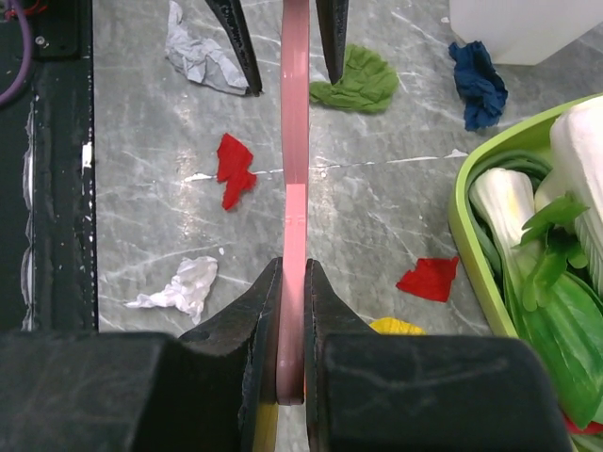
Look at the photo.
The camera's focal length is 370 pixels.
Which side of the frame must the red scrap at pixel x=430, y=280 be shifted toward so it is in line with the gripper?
Left
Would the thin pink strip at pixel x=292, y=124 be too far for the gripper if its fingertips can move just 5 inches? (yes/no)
No
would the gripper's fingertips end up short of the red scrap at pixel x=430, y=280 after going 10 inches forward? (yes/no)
No
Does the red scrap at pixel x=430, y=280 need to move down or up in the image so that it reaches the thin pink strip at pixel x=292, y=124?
Up
